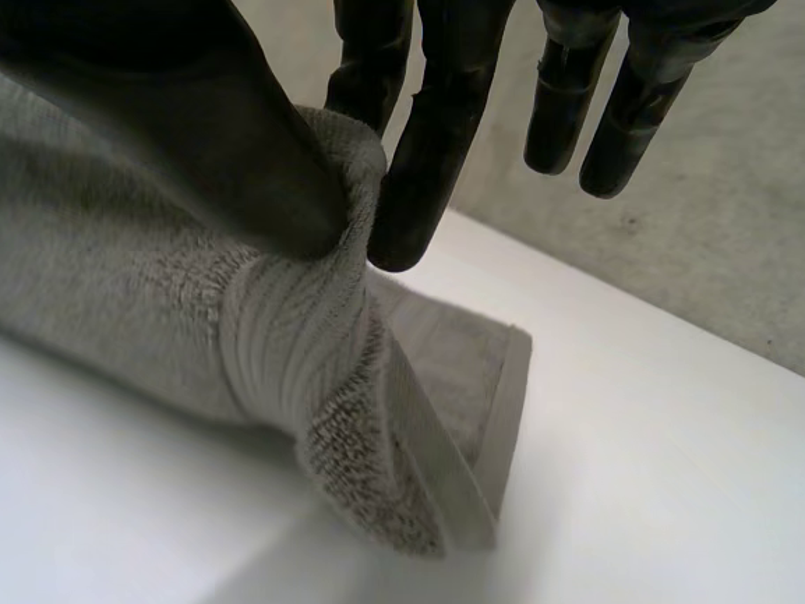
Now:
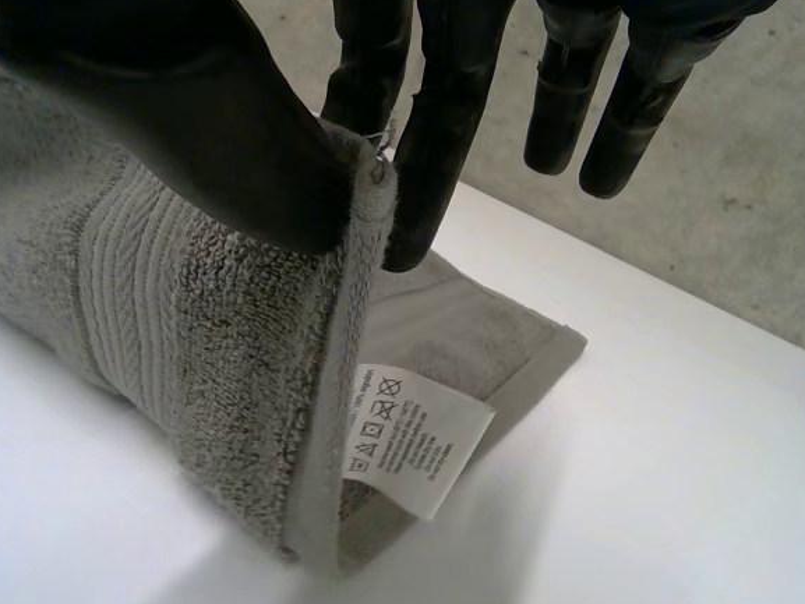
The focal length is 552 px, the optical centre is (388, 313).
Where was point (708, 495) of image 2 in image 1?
out of view
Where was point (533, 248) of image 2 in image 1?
[622, 325]
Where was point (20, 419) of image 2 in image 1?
[140, 565]
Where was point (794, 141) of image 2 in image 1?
out of view
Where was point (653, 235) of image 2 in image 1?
[748, 308]
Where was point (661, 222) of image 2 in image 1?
[757, 295]
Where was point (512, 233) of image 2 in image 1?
[597, 308]
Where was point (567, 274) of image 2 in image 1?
[661, 354]
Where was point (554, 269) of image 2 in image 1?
[647, 350]
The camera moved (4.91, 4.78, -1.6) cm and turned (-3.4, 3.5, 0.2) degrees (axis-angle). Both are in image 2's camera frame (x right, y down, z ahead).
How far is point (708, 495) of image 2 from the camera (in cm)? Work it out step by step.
Match in image 1: out of view, so can't triangulate
Depth ≈ 36.0 cm
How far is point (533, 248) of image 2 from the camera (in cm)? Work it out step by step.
Match in image 1: (622, 325)
Lens distortion: small
Without the rotation = (622, 325) rotated by (3.4, -3.5, -0.2) degrees = (583, 292)
Shift in x = 583 - 533 = 50 px
Pixels from centre = 583 - 388 = 195 px
Depth = (focal length * move right - pixels from centre * move ahead) / shift = (552 * 4.91 - 195 * (-1.6)) / 50 = (2710.32 - (-312)) / 50 = 3022.32 / 50 = 60.4 cm
